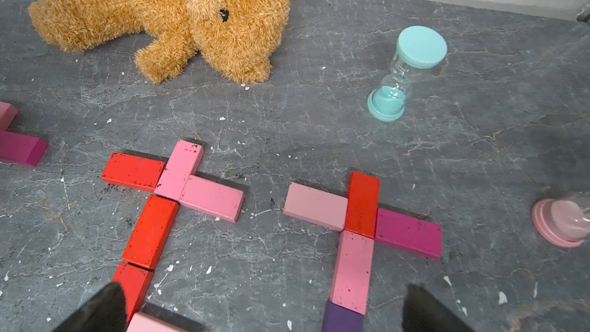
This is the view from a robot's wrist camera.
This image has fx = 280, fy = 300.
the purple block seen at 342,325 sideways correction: Right 6.1 centimetres
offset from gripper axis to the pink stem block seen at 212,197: Left 5.9 centimetres, then down 9.0 centimetres
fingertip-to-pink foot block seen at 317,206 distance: 18.9 centimetres
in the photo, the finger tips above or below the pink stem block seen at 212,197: Below
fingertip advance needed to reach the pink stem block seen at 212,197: 16.5 centimetres
